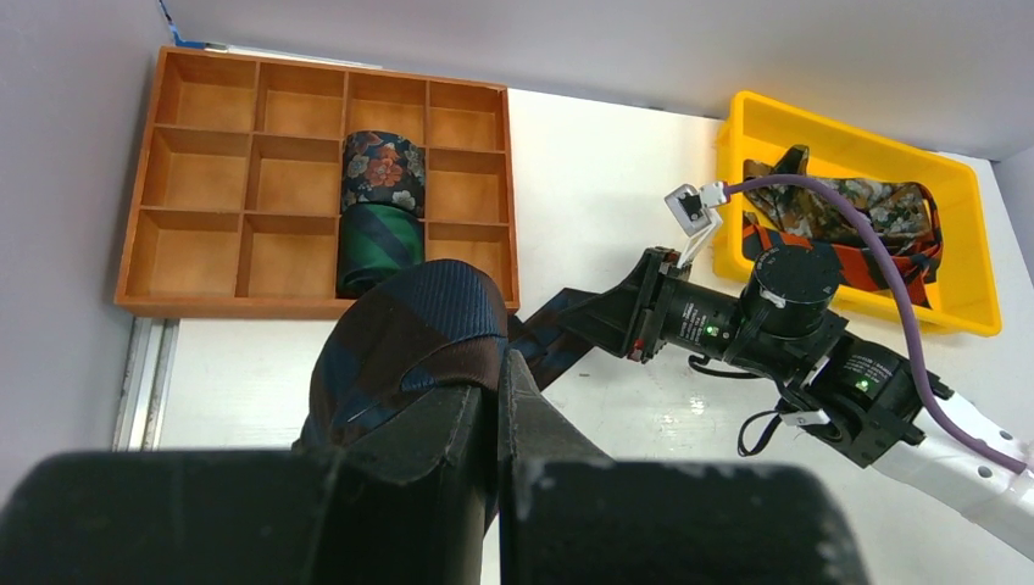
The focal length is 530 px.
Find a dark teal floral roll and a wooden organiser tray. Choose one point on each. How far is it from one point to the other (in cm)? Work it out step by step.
Dark teal floral roll: at (382, 179), depth ~ 47.6 cm
Wooden organiser tray: at (234, 213), depth ~ 47.9 cm
Gap across the image ~ 14.0 cm
Depth gap = 47.9 - 47.6 = 0.3 cm
Straight-line distance = sqrt(gap across the image**2 + depth gap**2) = sqrt(14.0**2 + 0.3**2) = 14.0 cm
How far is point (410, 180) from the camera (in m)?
0.493
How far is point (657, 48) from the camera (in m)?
0.606
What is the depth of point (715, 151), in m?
0.696
